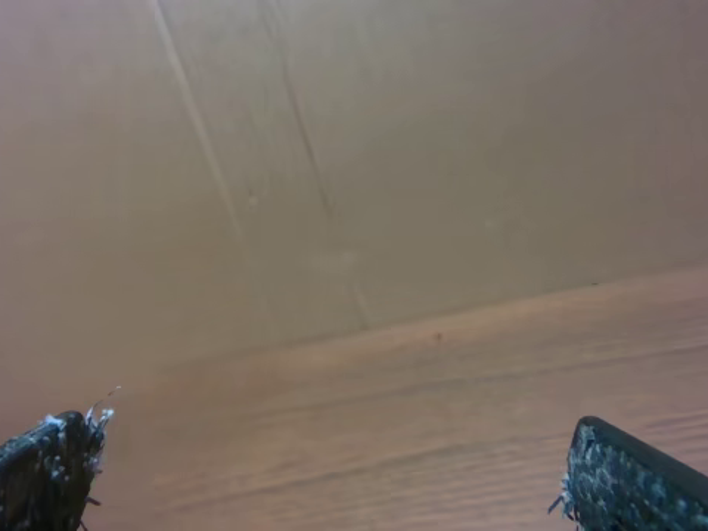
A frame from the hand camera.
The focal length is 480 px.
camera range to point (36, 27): 62.8 cm.
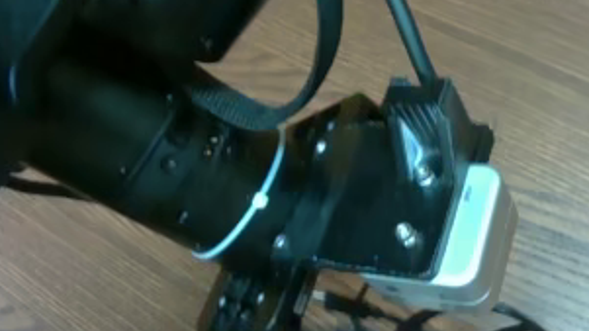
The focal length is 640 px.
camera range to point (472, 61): 50.2 cm.
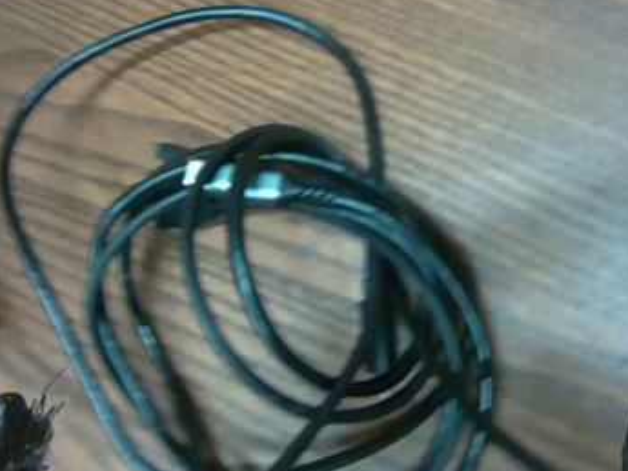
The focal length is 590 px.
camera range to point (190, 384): 21.1 cm.
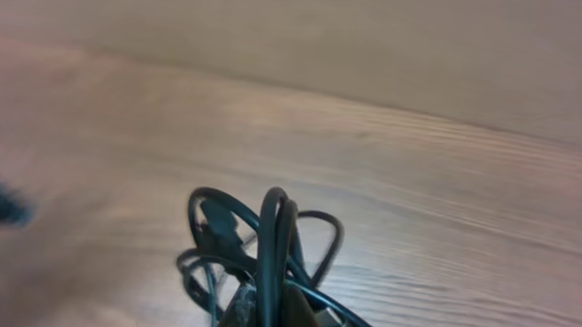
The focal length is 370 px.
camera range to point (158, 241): 46.9 cm.
